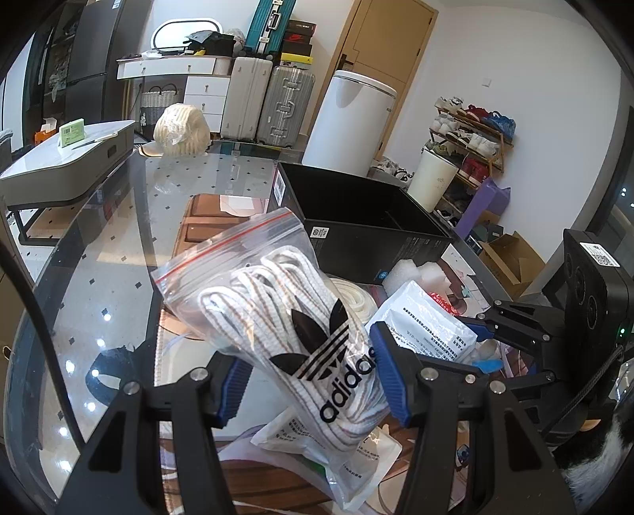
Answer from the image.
**Question:** how about the spot at pixel 124,247, is it farther than 8 centimeters from the camera
Yes or no?
**Answer:** yes

**Question:** Distance of the spot at pixel 272,97 from the lens?
**Answer:** 155.7 centimeters

**Question:** the depth at the spot at pixel 119,191?
**Answer:** 25.3 centimeters

